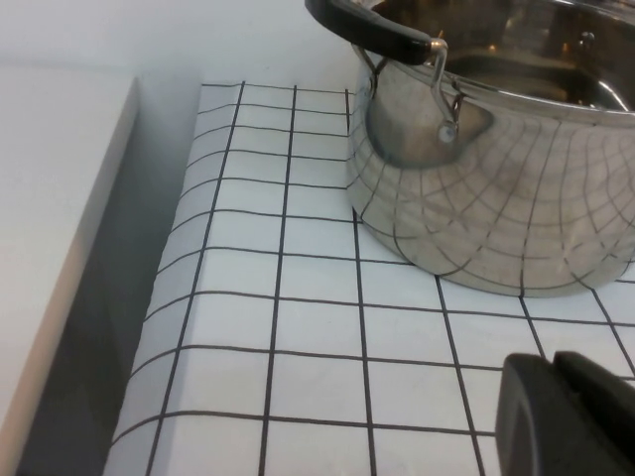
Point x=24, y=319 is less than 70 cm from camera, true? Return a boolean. true
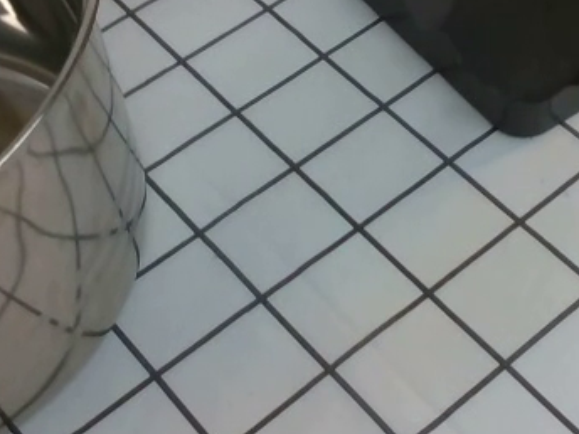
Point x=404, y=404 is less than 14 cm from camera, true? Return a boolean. false
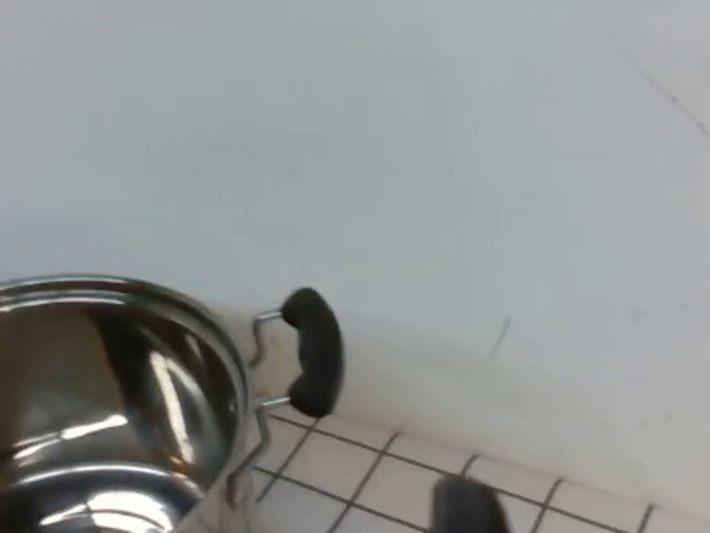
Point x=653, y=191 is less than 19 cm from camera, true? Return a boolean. false
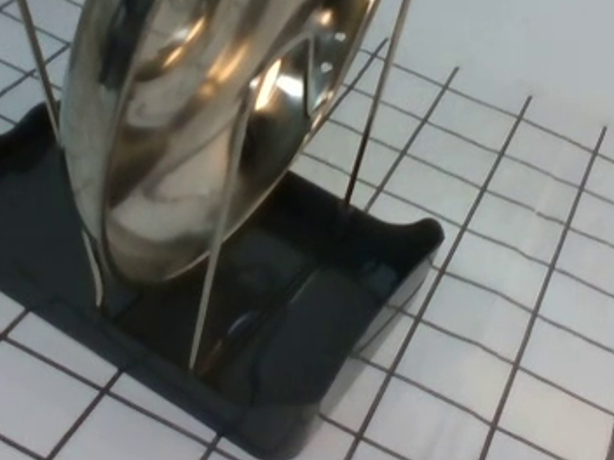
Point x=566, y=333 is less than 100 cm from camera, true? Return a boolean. true
